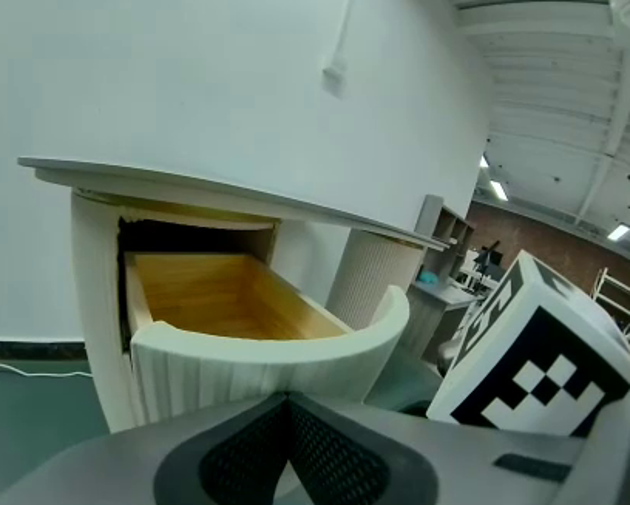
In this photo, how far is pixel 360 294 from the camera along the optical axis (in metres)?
0.816

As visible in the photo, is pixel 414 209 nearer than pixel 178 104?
No

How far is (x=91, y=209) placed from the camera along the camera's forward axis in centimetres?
21.3

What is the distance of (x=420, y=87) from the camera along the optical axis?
1.194 meters

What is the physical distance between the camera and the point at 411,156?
1321mm

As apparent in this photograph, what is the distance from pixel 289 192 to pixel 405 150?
30.69 inches

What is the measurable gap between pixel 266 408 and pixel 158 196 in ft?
0.597

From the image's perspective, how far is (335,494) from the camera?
2.22 inches

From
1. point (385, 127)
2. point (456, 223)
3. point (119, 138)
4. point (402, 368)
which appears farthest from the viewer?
point (456, 223)

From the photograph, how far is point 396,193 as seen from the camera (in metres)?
1.344

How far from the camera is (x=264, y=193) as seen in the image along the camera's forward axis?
8.46 inches

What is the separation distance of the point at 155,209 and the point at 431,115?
1639 millimetres

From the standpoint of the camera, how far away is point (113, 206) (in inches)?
8.47

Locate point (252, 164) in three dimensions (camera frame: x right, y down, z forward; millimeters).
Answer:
(-219, -323, 805)

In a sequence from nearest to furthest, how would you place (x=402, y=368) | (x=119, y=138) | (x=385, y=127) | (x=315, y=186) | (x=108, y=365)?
1. (x=108, y=365)
2. (x=119, y=138)
3. (x=315, y=186)
4. (x=385, y=127)
5. (x=402, y=368)

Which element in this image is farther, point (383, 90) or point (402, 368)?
point (402, 368)

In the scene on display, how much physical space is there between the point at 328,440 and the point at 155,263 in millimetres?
327

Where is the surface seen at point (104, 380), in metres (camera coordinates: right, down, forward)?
(-0.376, 0.226, 0.279)

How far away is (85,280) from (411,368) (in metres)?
1.611

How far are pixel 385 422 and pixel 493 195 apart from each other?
261.14 inches

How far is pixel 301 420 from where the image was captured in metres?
0.083

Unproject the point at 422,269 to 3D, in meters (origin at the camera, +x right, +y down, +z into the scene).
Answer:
(0.823, 0.118, 1.737)

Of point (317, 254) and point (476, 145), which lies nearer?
point (317, 254)
